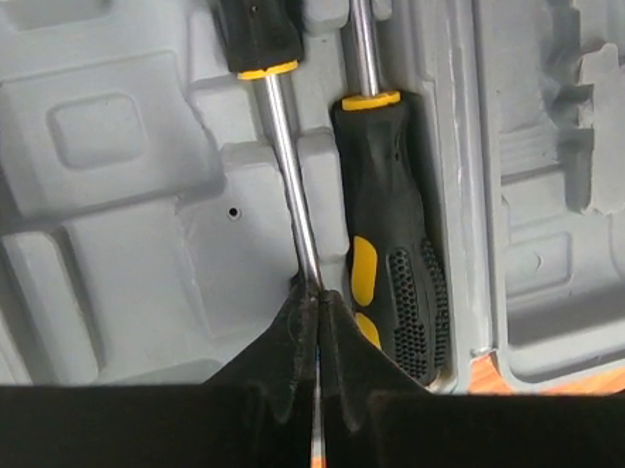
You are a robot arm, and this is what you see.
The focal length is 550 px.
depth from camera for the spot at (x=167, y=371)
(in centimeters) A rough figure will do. Looks like 14 centimeters.
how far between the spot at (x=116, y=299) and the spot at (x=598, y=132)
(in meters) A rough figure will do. That's roughly 0.13 meters.
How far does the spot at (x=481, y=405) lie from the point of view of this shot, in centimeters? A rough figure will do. 3 centimeters or so.
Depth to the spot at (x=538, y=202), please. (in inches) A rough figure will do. 6 inches.
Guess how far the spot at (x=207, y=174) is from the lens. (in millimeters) The depth is 132 millimeters.
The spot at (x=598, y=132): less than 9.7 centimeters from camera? No.
